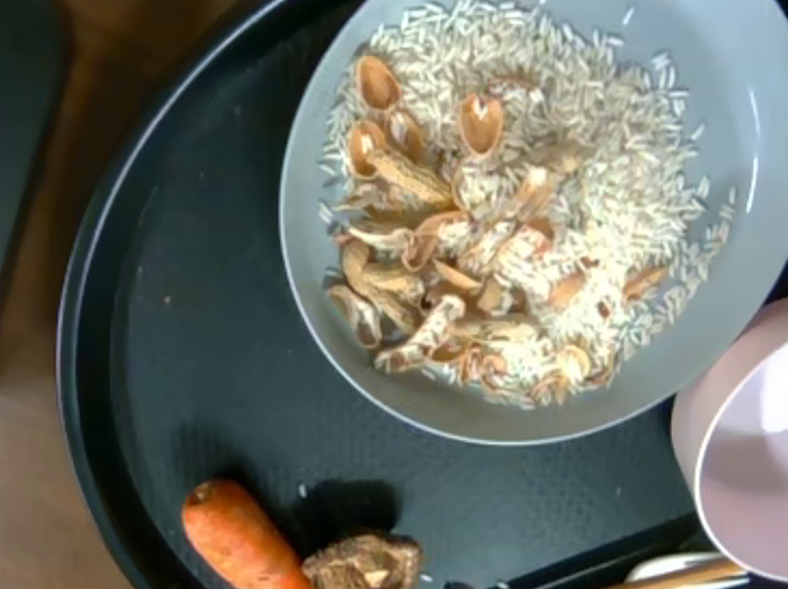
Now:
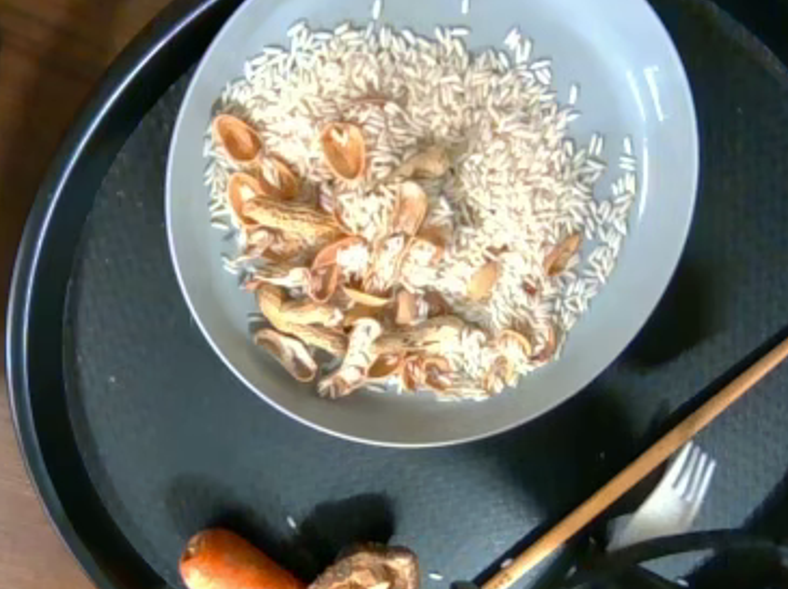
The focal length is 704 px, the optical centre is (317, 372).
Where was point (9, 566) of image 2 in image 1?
[20, 567]
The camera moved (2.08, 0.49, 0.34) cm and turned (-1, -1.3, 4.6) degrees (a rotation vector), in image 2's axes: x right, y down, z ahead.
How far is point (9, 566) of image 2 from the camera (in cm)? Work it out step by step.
Match in image 1: (20, 567)
Lens distortion: small
Corrected for the turn = (20, 567) rotated by (1, 1.3, -4.6) degrees = (56, 574)
Shift in x = 56 - 9 = 47 px
Pixels from centre = 56 - 317 = -261 px
Depth = (focal length * move right - pixels from centre * move ahead) / shift = (704 * 2.08 - (-261) * 0.34) / 47 = (1464.32 - (-88.74)) / 47 = 1553.06 / 47 = 33.0 cm
